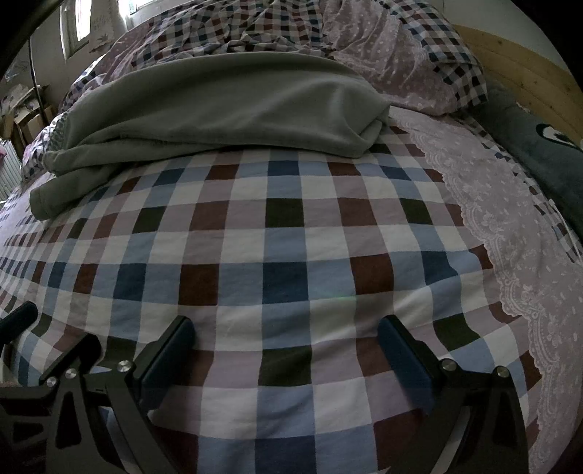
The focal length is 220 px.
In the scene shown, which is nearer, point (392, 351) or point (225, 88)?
point (392, 351)

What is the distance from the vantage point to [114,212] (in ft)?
0.491

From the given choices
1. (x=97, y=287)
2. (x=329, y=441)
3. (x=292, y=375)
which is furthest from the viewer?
(x=97, y=287)

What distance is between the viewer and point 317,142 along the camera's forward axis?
18.0 centimetres

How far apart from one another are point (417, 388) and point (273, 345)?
0.227 feet

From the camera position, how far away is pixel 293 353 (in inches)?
3.93

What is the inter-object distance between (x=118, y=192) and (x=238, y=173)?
124mm

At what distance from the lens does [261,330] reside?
106mm

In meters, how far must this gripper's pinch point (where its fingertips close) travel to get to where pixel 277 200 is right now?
0.077

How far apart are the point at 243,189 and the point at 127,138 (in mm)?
161

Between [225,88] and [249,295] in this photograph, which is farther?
[225,88]

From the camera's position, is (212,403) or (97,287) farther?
(97,287)

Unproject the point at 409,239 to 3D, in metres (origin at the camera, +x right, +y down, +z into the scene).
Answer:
(0.081, -0.010, 0.134)

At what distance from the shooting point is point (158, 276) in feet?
0.390

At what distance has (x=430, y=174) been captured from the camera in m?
0.178

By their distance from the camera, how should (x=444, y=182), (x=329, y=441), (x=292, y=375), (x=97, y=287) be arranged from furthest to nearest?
(x=444, y=182)
(x=97, y=287)
(x=292, y=375)
(x=329, y=441)

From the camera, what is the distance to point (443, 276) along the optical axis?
11.6 centimetres

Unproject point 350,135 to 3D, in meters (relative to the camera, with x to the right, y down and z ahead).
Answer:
(0.058, -0.109, 0.180)

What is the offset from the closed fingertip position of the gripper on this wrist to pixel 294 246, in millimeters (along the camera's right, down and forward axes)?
(3, -41, 2)

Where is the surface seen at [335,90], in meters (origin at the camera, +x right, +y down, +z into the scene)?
(0.049, -0.164, 0.180)

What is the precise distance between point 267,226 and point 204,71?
0.191 m

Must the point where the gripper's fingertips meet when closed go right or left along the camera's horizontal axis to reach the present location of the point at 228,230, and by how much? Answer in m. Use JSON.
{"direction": "left", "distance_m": 0.038}

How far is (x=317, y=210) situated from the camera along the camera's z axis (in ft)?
0.481

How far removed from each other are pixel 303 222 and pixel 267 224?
0.023 meters

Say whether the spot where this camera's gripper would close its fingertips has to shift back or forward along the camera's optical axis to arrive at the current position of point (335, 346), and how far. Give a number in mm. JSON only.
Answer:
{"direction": "back", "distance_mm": 28}

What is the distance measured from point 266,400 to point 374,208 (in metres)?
0.136

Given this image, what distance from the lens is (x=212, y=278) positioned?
120 millimetres
